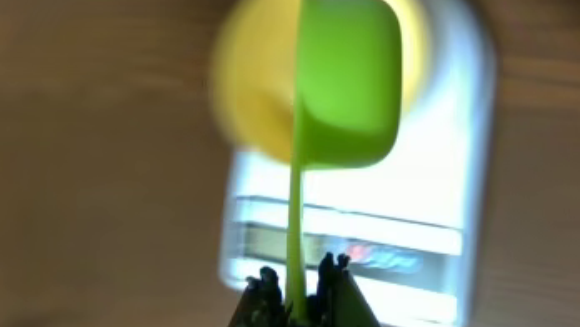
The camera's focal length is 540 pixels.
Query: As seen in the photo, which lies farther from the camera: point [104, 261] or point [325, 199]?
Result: point [104, 261]
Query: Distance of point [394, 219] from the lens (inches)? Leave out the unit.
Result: 12.7
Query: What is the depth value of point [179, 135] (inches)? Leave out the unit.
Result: 16.7
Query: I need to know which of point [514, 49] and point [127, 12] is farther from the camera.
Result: point [127, 12]
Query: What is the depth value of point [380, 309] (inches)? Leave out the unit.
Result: 12.8
